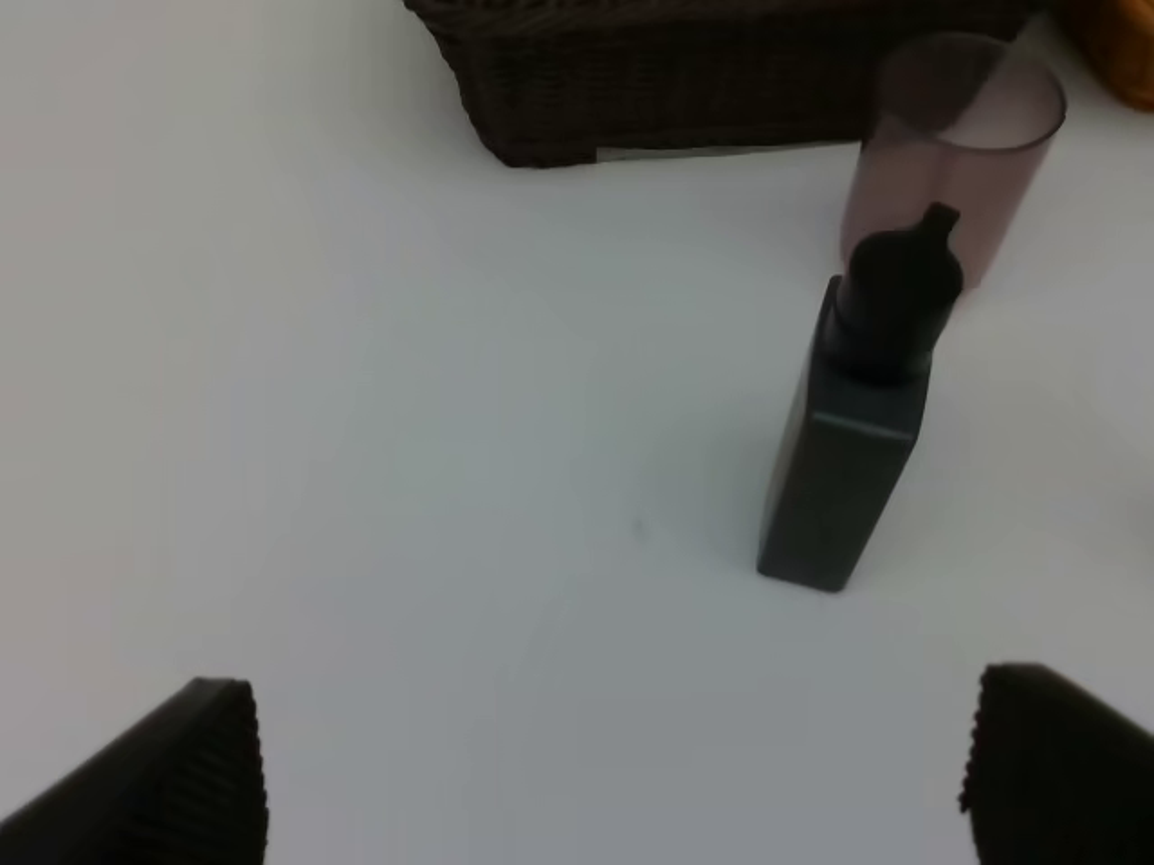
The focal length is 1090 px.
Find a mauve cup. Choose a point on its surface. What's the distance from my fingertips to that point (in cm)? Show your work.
Where the fingertips would meet: at (617, 704), depth ~ 12.4 cm
Mauve cup: at (967, 109), depth ~ 44.6 cm
Ahead = object depth - fingertip depth = 44.6 - 12.4 = 32.2 cm
Right of the fingertips ~ 15.0 cm
Down from the fingertips ~ -16.3 cm
Distance = sqrt(ahead**2 + right**2 + down**2) = sqrt(32.2**2 + 15.0**2 + (-16.3)**2) = 39.1 cm
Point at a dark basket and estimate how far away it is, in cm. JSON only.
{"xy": [567, 80], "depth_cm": 46.9}
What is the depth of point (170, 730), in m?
0.105
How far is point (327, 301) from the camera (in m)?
0.471
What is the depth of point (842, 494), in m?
0.344
